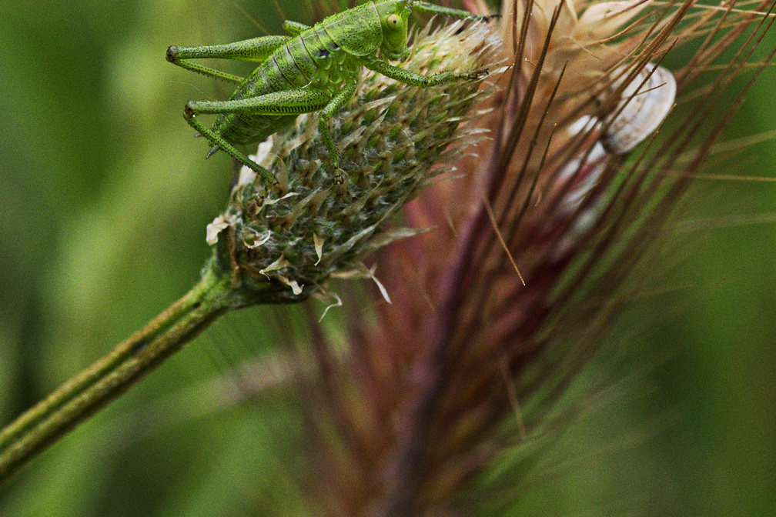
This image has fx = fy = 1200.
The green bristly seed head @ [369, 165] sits 7.8 centimeters from the camera.
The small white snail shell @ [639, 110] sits 9.0 centimeters from the camera.
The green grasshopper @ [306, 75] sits 8.5 centimeters from the camera.
